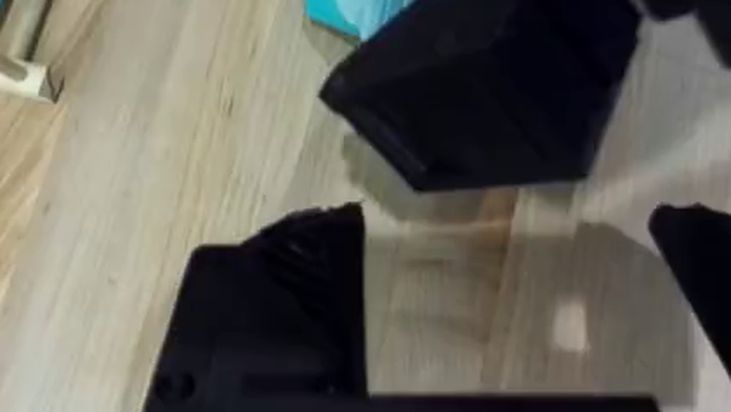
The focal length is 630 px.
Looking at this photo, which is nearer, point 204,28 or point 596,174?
point 596,174

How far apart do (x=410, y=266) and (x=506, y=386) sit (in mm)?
67

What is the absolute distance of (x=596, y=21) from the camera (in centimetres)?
15.8

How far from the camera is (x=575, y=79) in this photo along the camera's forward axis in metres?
0.163

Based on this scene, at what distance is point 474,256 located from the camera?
0.293 m

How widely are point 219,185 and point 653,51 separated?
21.9 cm

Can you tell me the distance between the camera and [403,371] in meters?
0.289

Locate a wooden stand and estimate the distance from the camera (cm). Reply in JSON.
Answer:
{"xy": [0, 75], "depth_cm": 30.3}

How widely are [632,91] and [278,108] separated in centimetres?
17.1

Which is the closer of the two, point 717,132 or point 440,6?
point 440,6

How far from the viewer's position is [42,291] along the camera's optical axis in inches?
12.14

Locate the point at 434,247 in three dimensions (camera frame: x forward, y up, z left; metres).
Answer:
(0.295, -0.019, -0.032)

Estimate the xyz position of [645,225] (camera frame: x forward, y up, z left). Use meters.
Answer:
(0.289, -0.008, -0.127)

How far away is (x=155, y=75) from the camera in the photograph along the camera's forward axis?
319 millimetres

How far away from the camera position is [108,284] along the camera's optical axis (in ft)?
1.004

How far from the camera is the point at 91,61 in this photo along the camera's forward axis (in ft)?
1.058

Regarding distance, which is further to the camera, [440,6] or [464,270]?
[464,270]

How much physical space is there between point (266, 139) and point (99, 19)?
0.367ft
